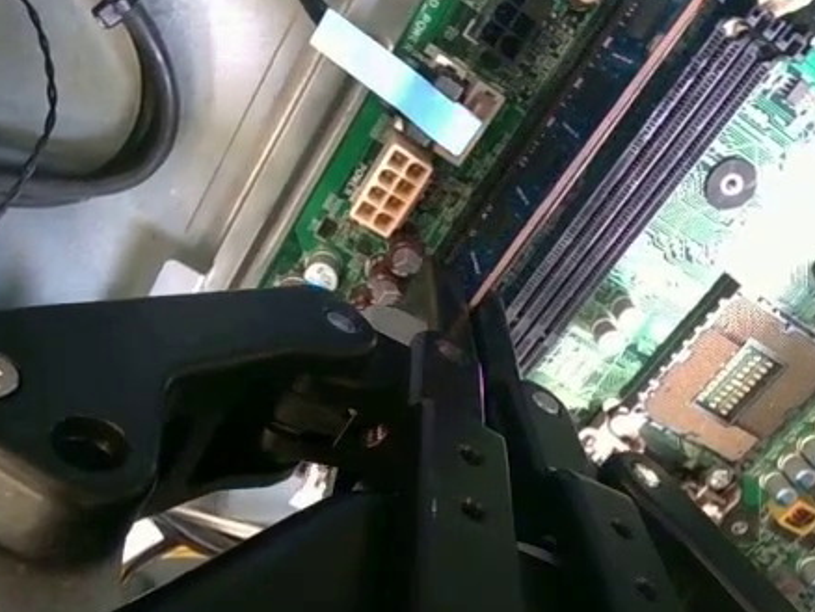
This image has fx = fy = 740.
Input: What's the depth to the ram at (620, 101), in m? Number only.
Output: 0.130
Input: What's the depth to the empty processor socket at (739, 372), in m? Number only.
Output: 0.189
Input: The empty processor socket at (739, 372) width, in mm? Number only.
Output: 39
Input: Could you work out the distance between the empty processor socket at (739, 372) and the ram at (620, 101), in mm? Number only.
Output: 92
